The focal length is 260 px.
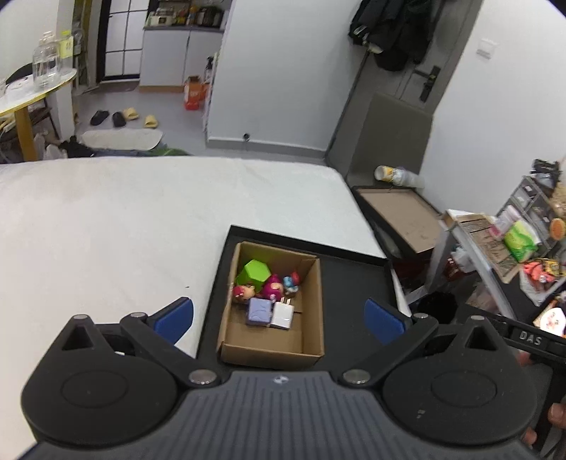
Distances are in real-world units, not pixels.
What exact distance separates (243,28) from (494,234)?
5.323 feet

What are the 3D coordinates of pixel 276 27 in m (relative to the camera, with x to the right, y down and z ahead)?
(-0.023, -1.270, 1.232)

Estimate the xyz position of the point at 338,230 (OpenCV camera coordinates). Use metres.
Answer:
(0.162, -0.020, 0.734)

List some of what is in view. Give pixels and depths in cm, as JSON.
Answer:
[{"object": "green block", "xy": [254, 270], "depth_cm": 49.0}, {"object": "white charger", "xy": [283, 312], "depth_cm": 48.2}, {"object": "white bed", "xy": [106, 226], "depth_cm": 54.1}, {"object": "lilac cube", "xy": [259, 311], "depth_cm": 45.0}, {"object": "black tray", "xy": [353, 283], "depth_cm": 61.1}]

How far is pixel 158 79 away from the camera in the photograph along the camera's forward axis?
7.217 ft

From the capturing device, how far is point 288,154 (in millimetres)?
1929

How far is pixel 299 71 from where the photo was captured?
1.486m

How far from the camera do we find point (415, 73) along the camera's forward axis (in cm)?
104.6

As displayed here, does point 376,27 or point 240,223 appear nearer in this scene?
point 240,223

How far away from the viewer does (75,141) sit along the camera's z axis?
4.574ft

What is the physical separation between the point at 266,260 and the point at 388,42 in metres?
1.301

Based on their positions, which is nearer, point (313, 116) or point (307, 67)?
point (307, 67)

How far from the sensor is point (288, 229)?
2.261 feet

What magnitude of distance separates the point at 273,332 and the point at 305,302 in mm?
88

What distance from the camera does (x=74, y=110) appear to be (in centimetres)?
151.3

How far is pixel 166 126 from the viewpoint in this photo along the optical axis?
1.829 m

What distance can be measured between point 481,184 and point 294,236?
0.806 metres
